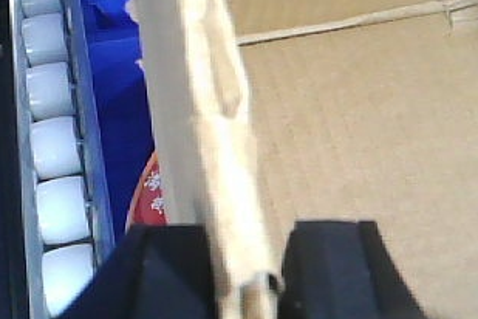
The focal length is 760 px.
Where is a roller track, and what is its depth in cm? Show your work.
Position in the image: (48, 104)
Endpoints: (12, 25), (81, 20)
Size in the image = √((81 - 12)² + (25 - 20)²) = 69 px
Actual size ≈ 4.1 cm
Depth = focal length · actual size / size in the image = 760 · 4.1 / 69 = 45.2 cm
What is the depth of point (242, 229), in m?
0.10
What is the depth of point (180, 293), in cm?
9.3
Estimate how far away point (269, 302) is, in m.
0.10
